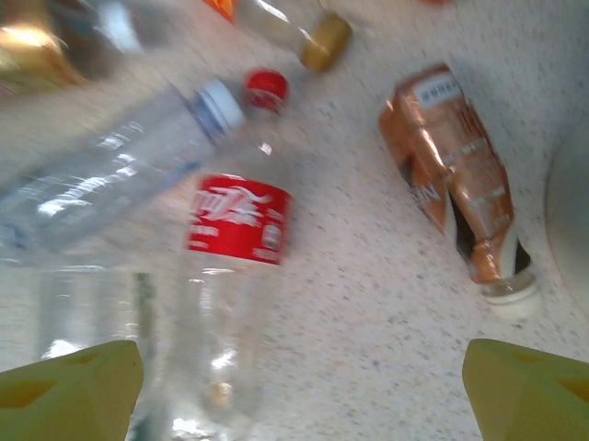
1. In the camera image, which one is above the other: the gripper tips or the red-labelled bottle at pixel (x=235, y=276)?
The red-labelled bottle at pixel (x=235, y=276).
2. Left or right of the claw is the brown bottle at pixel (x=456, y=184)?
Right.
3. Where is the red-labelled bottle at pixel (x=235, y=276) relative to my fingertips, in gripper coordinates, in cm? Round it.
5 cm left; 8 cm down; 15 cm forward.
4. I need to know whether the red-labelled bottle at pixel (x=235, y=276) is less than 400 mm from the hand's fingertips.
Yep.
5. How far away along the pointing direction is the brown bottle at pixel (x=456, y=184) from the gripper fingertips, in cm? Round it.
13 cm.
